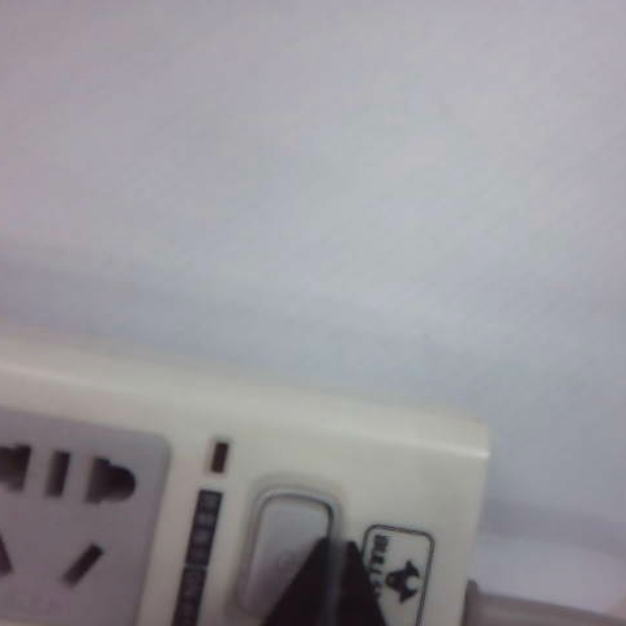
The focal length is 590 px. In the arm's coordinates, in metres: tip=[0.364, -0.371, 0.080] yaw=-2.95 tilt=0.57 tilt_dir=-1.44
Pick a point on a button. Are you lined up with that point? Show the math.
Button: pixel (295, 521)
Going straight down, the gripper lands at: (339, 535)
Error right in the picture ≈ -0.008 m
Error up in the picture ≈ 0.003 m
Picture right, in the arm's axes = (cos(yaw), sin(yaw)) = (cos(-2.95), sin(-2.95)) = (-0.982, -0.190)
Picture up, in the arm's axes = (-sin(yaw), cos(yaw)) = (0.190, -0.982)
Move = error right × picture right + error up × picture up = -0.008 × (-0.982, -0.190) + 0.003 × (0.190, -0.982) = (0.008, -0.001) m
Target = tip + move = (0.364, -0.371) + (0.008, -0.001) = (0.372, -0.372) m
Distance to move = √(0.008² + (-0.001)²) = 0.008 m
Lined up (within 0.02 m)? 0.008 < 0.02, so yes
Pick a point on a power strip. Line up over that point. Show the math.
Power strip: pixel (146, 492)
Going straight down, the gripper lands at: (339, 535)
Error right in the picture ≈ -0.032 m
Error up in the picture ≈ 0.007 m
Picture right, in the arm's axes = (cos(yaw), sin(yaw)) = (cos(-2.95), sin(-2.95)) = (-0.982, -0.190)
Picture up, in the arm's axes = (-sin(yaw), cos(yaw)) = (0.190, -0.982)
Move = error right × picture right + error up × picture up = -0.032 × (-0.982, -0.190) + 0.007 × (0.190, -0.982) = (0.033, -0.001) m
Target = tip + move = (0.364, -0.371) + (0.033, -0.001) = (0.397, -0.372) m
Distance to move = √(0.033² + (-0.001)²) = 0.033 m
Lined up to begin with (within 0.02 m)? 0.033 ≥ 0.02, so no
